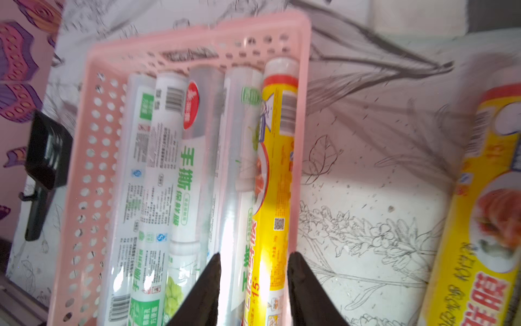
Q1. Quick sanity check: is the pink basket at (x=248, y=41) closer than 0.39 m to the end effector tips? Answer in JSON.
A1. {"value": true}

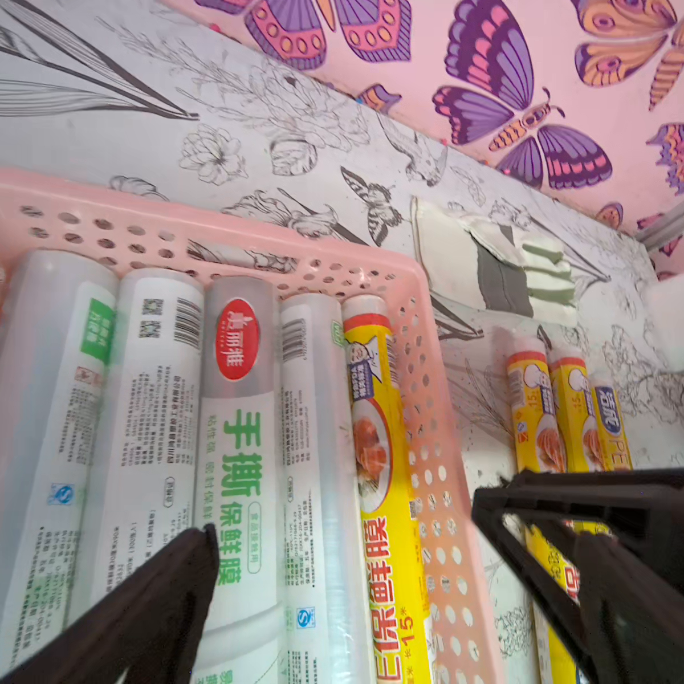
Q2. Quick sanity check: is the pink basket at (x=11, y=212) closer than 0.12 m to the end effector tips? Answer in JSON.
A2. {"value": false}

